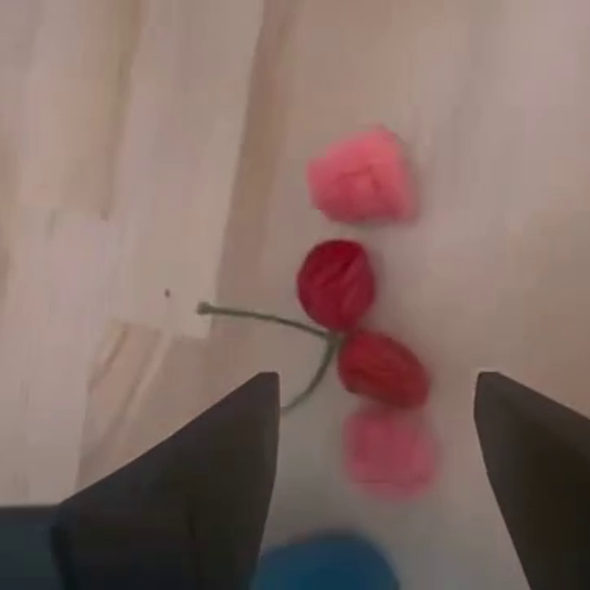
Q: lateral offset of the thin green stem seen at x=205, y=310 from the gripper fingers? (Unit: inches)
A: 2.1 inches left.
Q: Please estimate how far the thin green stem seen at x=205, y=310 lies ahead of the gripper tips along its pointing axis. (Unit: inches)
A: 2.7 inches.
